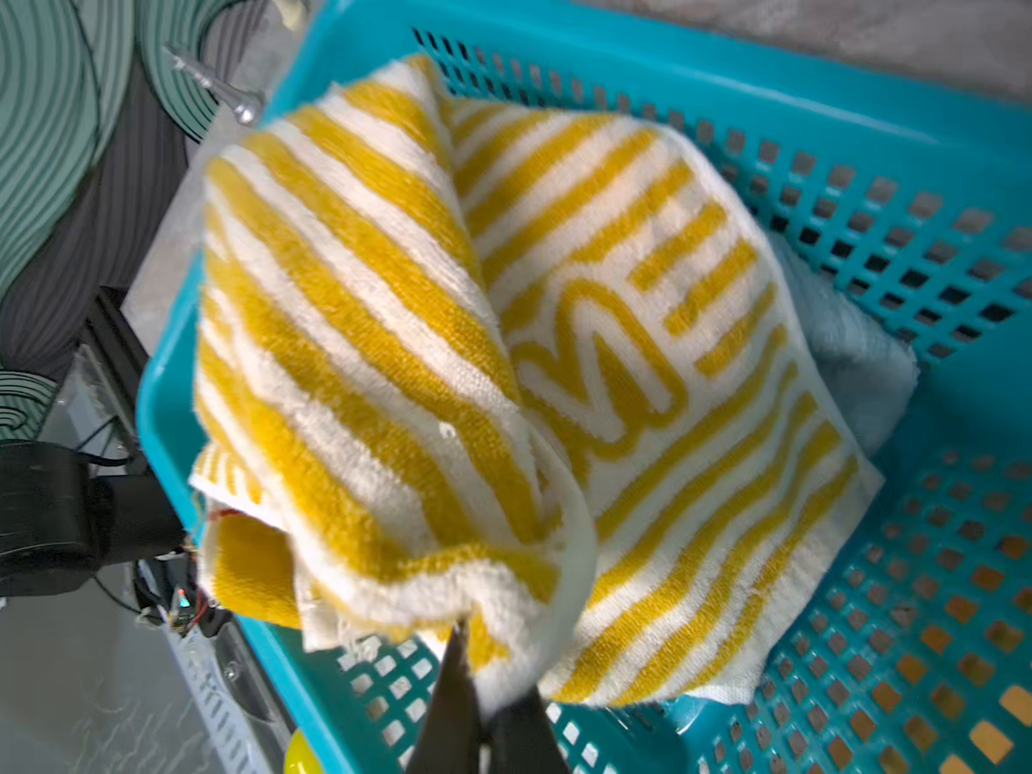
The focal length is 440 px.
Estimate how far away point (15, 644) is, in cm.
50.0
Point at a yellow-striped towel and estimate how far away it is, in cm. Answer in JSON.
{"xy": [504, 358], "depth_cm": 10.1}
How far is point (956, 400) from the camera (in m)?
0.16
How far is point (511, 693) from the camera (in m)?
0.07
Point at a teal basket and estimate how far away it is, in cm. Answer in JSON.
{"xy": [921, 186], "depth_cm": 12.0}
